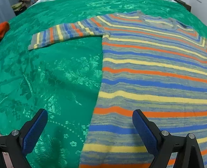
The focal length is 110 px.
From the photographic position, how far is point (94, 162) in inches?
4.25

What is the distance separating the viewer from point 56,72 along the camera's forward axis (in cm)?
20.0

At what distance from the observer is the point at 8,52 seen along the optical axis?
271 millimetres

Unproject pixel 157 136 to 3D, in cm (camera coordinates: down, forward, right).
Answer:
(4.1, 7.0, 4.4)

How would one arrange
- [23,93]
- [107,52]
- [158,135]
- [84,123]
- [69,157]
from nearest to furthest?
[158,135] < [69,157] < [84,123] < [23,93] < [107,52]

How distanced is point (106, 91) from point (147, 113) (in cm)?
7.4

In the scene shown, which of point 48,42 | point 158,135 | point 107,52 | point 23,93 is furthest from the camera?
point 48,42

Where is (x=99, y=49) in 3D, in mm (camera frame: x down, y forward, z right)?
(-80, 239, -8)

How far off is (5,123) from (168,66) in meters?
0.35

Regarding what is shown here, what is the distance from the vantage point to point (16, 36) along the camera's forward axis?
34.8 cm

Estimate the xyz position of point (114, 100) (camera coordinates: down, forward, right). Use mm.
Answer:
(25, 162, 17)

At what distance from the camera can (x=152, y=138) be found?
72 millimetres

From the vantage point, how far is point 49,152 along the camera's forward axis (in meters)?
0.12

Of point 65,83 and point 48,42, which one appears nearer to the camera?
point 65,83

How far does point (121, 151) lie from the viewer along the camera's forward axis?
0.12m

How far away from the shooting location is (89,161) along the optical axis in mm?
107

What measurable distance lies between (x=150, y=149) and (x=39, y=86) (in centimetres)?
20.3

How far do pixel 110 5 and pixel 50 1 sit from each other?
83.2 cm

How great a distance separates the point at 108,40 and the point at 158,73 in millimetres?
141

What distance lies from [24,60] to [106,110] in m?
0.26

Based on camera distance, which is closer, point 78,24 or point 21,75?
point 21,75

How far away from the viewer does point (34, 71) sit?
8.11 inches

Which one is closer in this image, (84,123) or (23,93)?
(84,123)
